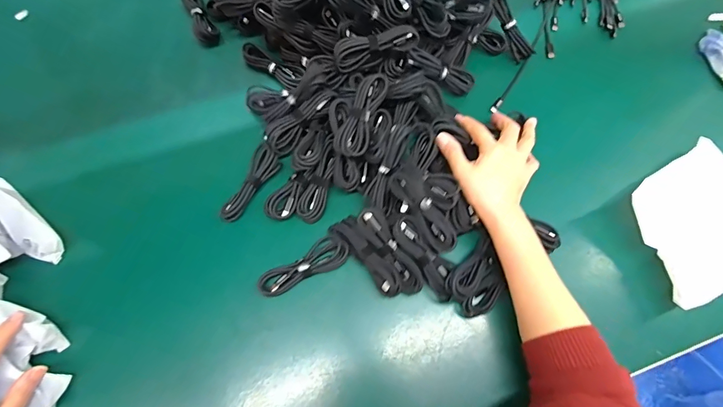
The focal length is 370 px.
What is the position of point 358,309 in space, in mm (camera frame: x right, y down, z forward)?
(-4, 130, 458)

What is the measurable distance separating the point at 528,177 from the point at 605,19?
1.132ft

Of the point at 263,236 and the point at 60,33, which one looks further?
the point at 60,33

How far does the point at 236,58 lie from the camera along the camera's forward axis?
58.7 centimetres

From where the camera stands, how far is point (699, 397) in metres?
1.030

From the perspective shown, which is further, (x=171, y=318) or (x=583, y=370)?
(x=171, y=318)

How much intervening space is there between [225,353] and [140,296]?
12.9 centimetres

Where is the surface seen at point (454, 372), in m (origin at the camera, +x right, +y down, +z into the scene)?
(0.106, 0.193, 0.426)

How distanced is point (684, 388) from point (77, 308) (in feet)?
4.838

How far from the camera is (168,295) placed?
469 millimetres

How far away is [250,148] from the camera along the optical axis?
0.525 metres

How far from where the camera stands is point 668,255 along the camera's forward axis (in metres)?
0.452

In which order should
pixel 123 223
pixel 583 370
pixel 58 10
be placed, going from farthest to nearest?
pixel 58 10
pixel 123 223
pixel 583 370

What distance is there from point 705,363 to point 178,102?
144.3 cm

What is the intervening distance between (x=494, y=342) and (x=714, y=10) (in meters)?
0.656

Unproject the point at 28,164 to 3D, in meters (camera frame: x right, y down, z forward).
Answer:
(-0.461, -0.053, 0.516)

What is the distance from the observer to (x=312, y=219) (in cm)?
47.8

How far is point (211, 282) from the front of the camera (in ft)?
1.568

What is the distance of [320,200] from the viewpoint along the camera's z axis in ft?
1.572

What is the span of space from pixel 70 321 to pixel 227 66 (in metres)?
0.403

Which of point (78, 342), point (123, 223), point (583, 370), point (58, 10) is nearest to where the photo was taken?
point (583, 370)

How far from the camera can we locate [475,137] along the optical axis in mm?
474

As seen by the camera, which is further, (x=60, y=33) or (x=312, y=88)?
(x=60, y=33)
